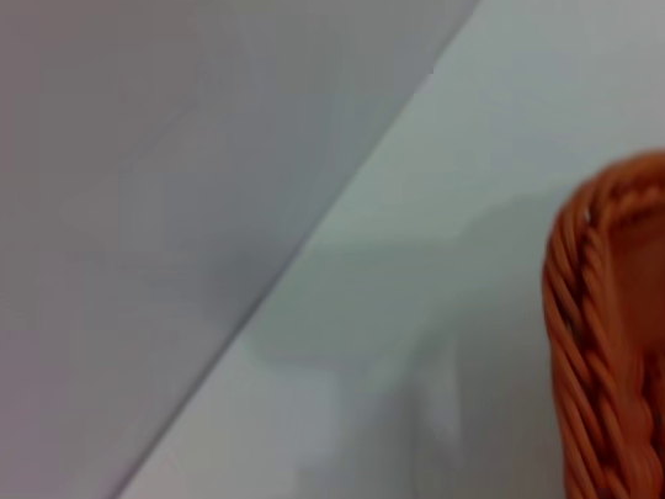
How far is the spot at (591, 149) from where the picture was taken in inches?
12.0
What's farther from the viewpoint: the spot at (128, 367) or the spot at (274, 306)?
spot at (274, 306)
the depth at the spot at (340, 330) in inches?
12.3
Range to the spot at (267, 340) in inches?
12.7
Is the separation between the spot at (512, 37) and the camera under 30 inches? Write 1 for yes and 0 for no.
1
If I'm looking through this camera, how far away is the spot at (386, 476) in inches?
11.5
